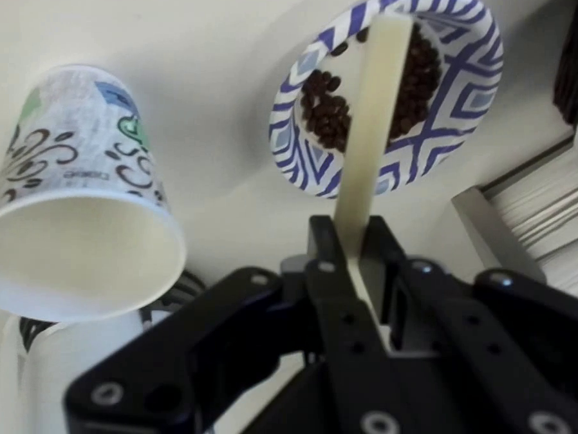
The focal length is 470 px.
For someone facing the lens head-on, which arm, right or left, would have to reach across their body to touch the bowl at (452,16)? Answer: right
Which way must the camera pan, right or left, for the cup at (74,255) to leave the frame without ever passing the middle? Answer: right
